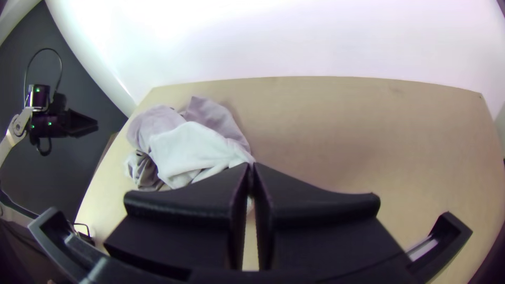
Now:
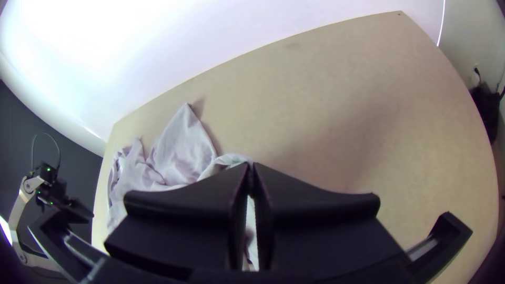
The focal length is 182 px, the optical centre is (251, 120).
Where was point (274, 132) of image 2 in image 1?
[375, 181]
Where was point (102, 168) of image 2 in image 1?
[124, 127]
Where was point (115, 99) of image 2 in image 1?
[167, 63]
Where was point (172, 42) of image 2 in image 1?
[272, 29]
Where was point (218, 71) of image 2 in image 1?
[312, 82]
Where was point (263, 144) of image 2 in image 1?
[362, 191]
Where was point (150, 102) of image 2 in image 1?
[210, 82]
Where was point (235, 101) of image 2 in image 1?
[335, 129]
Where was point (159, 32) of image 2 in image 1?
[261, 11]
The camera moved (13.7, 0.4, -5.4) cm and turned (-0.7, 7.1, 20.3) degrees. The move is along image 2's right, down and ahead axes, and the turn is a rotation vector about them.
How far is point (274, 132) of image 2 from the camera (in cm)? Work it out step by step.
Match in image 1: (375, 181)
Lens distortion: too large to triangulate
Depth ~ 28.3 cm
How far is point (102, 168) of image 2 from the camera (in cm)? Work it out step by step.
Match in image 1: (124, 127)
Lens distortion: too large to triangulate
Depth ~ 59.8 cm
